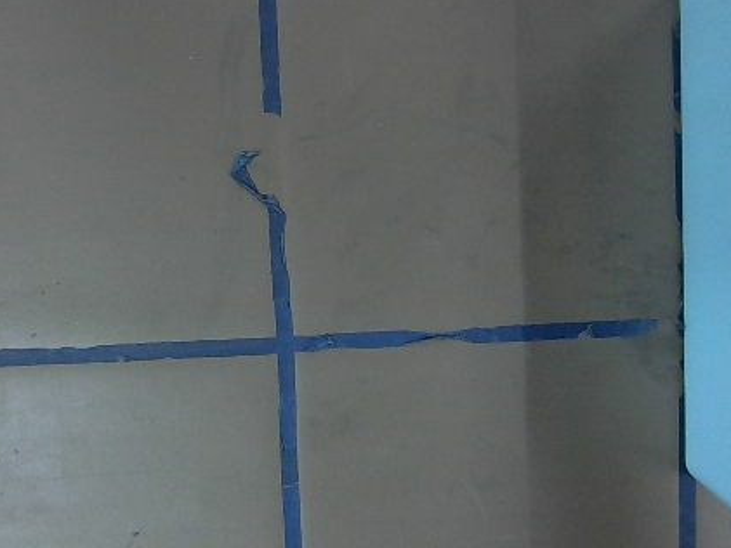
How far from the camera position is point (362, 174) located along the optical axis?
18.54 inches

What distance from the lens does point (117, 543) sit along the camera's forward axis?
0.471 metres

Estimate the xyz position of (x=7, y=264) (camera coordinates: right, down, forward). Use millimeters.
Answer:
(-209, -6, 457)

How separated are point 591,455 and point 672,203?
0.157 meters

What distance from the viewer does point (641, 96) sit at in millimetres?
481

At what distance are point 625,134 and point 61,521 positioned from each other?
0.406m

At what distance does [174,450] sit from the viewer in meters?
0.471

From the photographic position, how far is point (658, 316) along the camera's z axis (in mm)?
490

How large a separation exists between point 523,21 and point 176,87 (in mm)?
204

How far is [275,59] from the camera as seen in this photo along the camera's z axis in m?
0.463

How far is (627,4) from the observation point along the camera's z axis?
47.8cm

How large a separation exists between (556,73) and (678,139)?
0.082 meters

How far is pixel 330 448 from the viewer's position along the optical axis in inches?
18.82

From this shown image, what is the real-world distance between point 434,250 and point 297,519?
181 mm

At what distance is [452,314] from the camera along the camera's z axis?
0.480m

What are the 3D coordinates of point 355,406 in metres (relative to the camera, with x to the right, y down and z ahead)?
(-0.006, 0.079, 0.478)

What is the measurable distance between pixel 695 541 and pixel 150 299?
1.184 feet

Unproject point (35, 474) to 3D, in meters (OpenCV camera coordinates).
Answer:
(-0.197, 0.120, 0.465)
